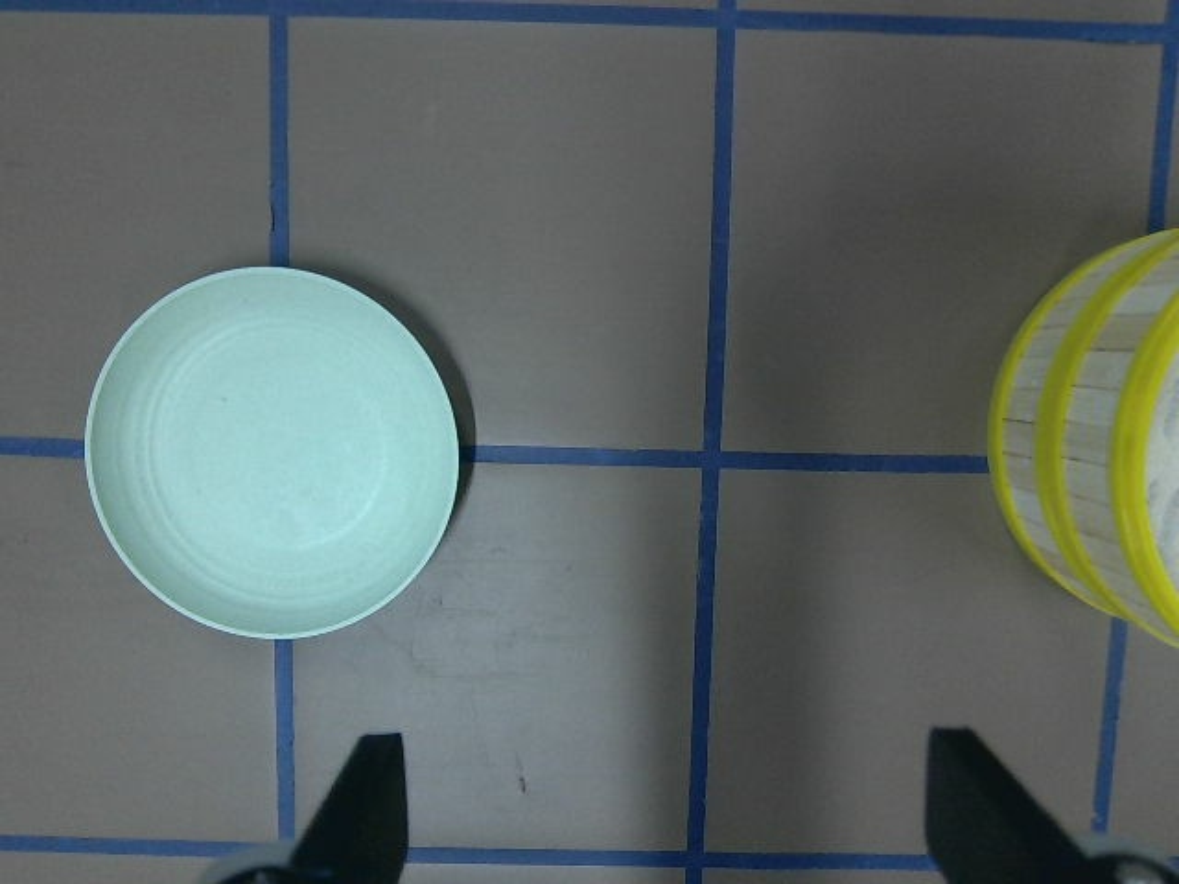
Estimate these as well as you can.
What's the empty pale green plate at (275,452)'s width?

Around 20.2 cm.

